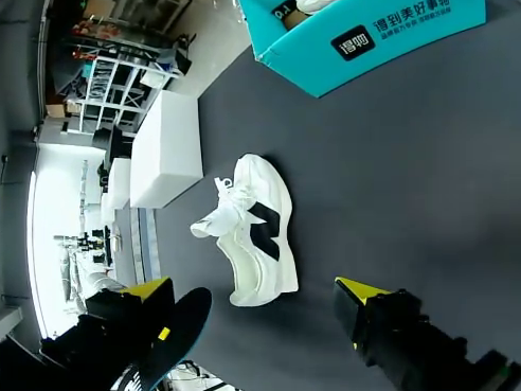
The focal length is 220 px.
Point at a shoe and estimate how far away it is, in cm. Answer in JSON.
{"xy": [249, 220], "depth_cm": 37.4}
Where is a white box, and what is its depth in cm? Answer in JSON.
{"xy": [166, 166], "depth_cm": 56.8}
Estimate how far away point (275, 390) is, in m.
0.402
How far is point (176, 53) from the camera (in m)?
2.680
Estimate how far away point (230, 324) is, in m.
0.536
